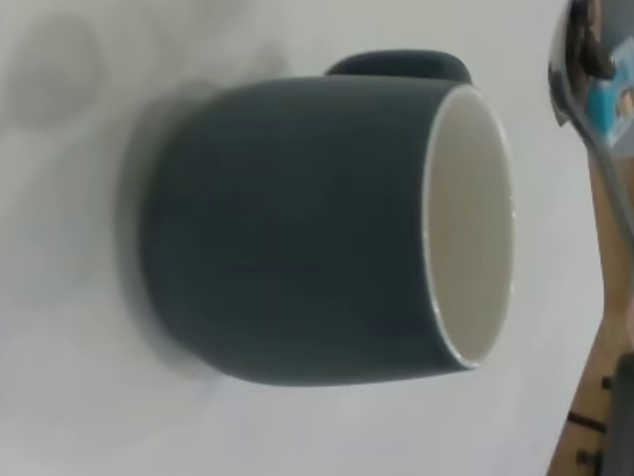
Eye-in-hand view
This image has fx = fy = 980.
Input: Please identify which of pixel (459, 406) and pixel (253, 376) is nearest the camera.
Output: Pixel (253, 376) is closest.
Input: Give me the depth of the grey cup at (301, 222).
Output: Roughly 0.249 m.
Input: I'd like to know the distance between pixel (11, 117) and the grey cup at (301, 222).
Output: About 0.076 m apart.
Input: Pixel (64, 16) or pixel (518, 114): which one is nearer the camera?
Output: Looks like pixel (64, 16).
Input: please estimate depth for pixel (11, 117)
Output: Maybe 0.243 m.
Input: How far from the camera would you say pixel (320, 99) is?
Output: About 0.266 m from the camera.
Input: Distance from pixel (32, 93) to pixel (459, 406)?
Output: Straight line: 0.328 m.
